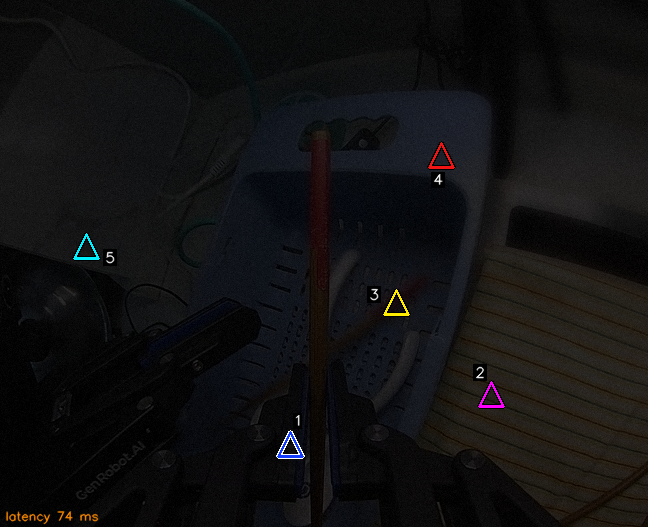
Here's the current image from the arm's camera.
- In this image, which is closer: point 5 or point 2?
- point 2
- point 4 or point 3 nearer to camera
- point 4
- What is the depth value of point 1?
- 7.2 centimetres
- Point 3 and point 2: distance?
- 9.1 centimetres
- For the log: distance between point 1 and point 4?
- 14.7 centimetres
